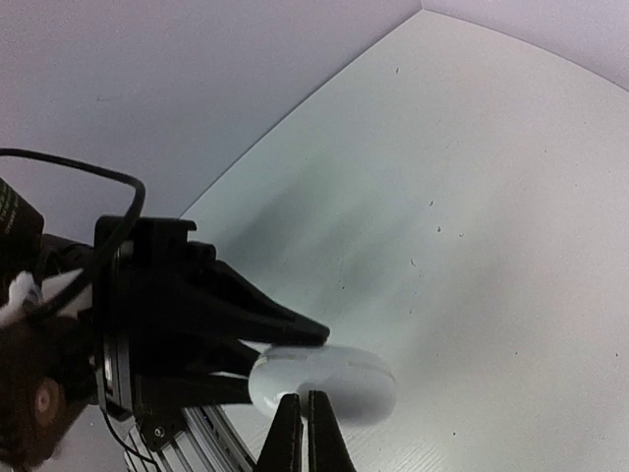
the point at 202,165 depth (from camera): 49 centimetres
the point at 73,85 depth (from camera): 31 centimetres
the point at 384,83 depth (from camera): 49 centimetres
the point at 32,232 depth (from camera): 14 centimetres
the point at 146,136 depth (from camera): 41 centimetres
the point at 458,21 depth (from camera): 51 centimetres
